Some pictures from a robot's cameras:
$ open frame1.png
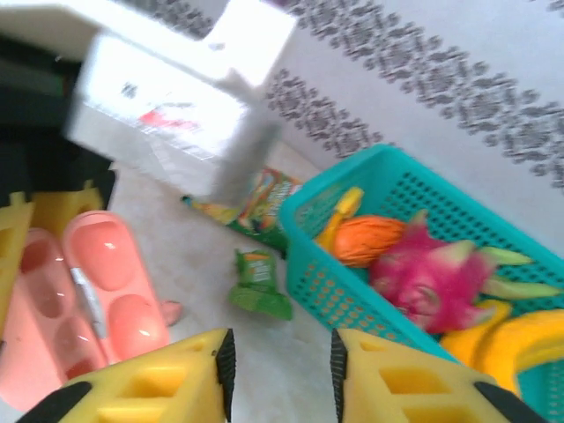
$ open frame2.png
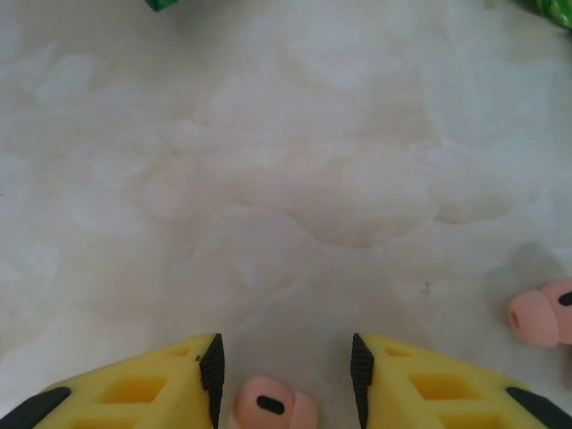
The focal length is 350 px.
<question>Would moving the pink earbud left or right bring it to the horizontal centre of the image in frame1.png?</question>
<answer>right</answer>
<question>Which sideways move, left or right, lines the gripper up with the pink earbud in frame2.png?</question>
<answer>right</answer>
